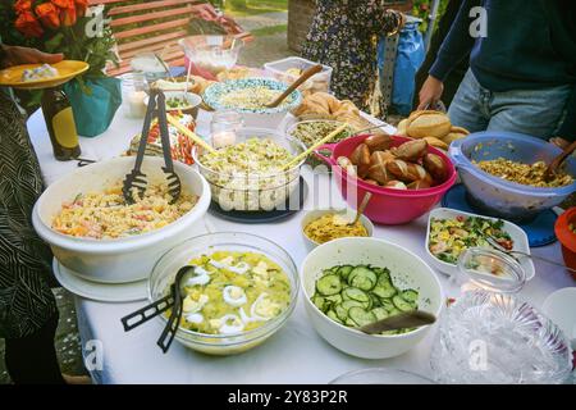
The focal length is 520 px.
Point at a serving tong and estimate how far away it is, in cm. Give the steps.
Location: (165, 141)
Edge pixels: (141, 197), (160, 90)
Size in pixels = √((160 − 141)² + (197 − 90)²) = 109 px
True size ≈ 21.8 cm
Distance = focal length × true size / size in pixels = 520 × 21.8 / 109 = 104.0 cm
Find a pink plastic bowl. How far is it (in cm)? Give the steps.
Location: (382, 196)
Edge pixels: (315, 153), (434, 204)
Size in pixels = √((434 − 315)² + (204 − 153)²) = 129 px
True size ≈ 26.7 cm
Distance = focal length × true size / size in pixels = 520 × 26.7 / 129 = 107.6 cm
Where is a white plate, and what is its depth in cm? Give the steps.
Location: (507, 227)
Edge pixels: (426, 231), (529, 250)
Size in pixels = √((529 − 426)² + (250 − 231)²) = 105 px
True size ≈ 20.9 cm
Distance = focal length × true size / size in pixels = 520 × 20.9 / 105 = 103.5 cm
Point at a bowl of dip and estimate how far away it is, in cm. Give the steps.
Location: (229, 291)
Edge pixels: (149, 292), (297, 288)
Size in pixels = √((297 − 149)² + (292 − 288)²) = 148 px
True size ≈ 24.2 cm
Distance = focal length × true size / size in pixels = 520 × 24.2 / 148 = 85.0 cm
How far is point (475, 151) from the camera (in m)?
1.27
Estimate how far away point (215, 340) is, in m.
0.77
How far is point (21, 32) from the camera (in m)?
1.21
